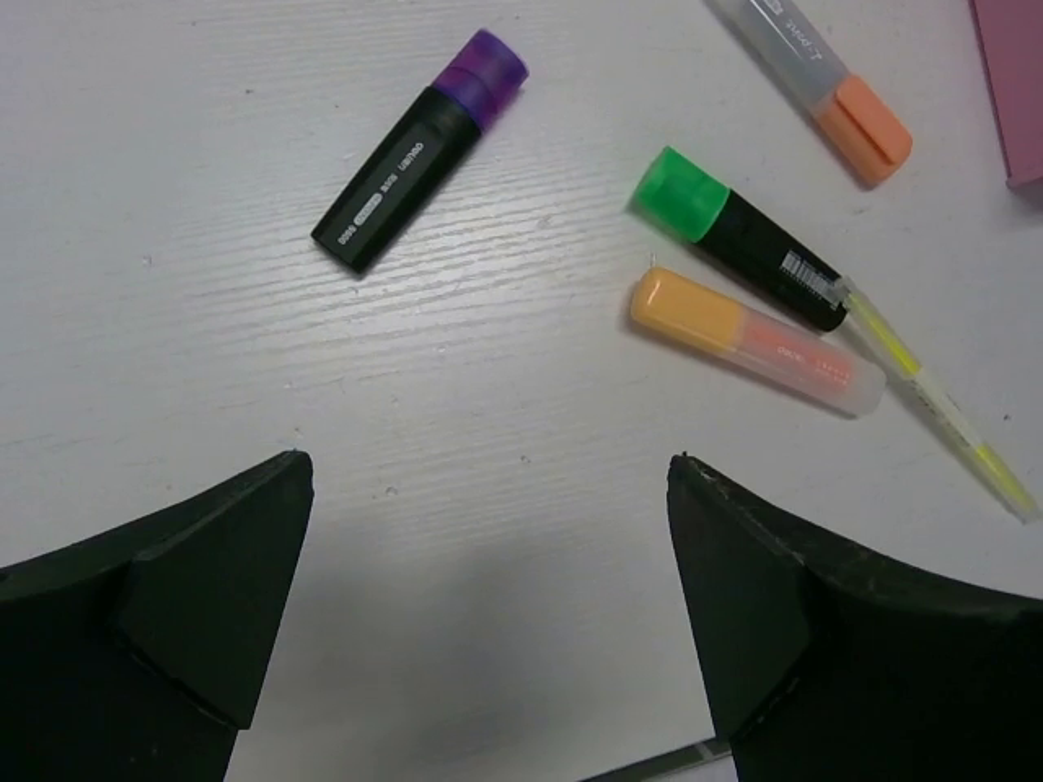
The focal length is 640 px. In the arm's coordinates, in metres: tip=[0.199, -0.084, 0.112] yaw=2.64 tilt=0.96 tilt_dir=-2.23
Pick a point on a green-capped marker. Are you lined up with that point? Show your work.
Green-capped marker: at (678, 196)
Going straight down, the gripper lands at: (443, 454)
Error right in the picture ≈ 0.090 m
Error up in the picture ≈ 0.102 m
Picture right, in the arm's axes = (cos(yaw), sin(yaw)) = (cos(2.64), sin(2.64)) = (-0.877, 0.481)
Picture up, in the arm's axes = (-sin(yaw), cos(yaw)) = (-0.481, -0.877)
Move = error right × picture right + error up × picture up = 0.090 × (-0.877, 0.481) + 0.102 × (-0.481, -0.877) = (-0.128, -0.046) m
New position = tip + move = (0.199, -0.084) + (-0.128, -0.046) = (0.071, -0.130) m
Length of the move = √((-0.128)² + (-0.046)²) = 0.136 m
Lined up (within 0.02 m)? 0.136 ≥ 0.02, so no
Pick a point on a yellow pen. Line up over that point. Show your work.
Yellow pen: at (874, 329)
Going straight down, the gripper lands at: (443, 454)
Error right in the picture ≈ 0.184 m
Error up in the picture ≈ 0.052 m
Picture right, in the arm's axes = (cos(yaw), sin(yaw)) = (cos(2.64), sin(2.64)) = (-0.877, 0.481)
Picture up, in the arm's axes = (-sin(yaw), cos(yaw)) = (-0.481, -0.877)
Move = error right × picture right + error up × picture up = 0.184 × (-0.877, 0.481) + 0.052 × (-0.481, -0.877) = (-0.186, 0.043) m
New position = tip + move = (0.199, -0.084) + (-0.186, 0.043) = (0.013, -0.041) m
Length of the move = √((-0.186)² + 0.043²) = 0.191 m
Lined up before the move (within 0.02 m)? 0.191 ≥ 0.02, so no
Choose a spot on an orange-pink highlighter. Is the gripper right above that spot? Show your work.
Orange-pink highlighter: at (672, 305)
Going straight down, the gripper lands at: (443, 454)
Error right in the picture ≈ 0.086 m
Error up in the picture ≈ 0.057 m
Picture right, in the arm's axes = (cos(yaw), sin(yaw)) = (cos(2.64), sin(2.64)) = (-0.877, 0.481)
Picture up, in the arm's axes = (-sin(yaw), cos(yaw)) = (-0.481, -0.877)
Move = error right × picture right + error up × picture up = 0.086 × (-0.877, 0.481) + 0.057 × (-0.481, -0.877) = (-0.103, -0.009) m
New position = tip + move = (0.199, -0.084) + (-0.103, -0.009) = (0.096, -0.093) m
Length of the move = √((-0.103)² + (-0.009)²) = 0.103 m
Lined up (within 0.02 m)? 0.103 ≥ 0.02, so no
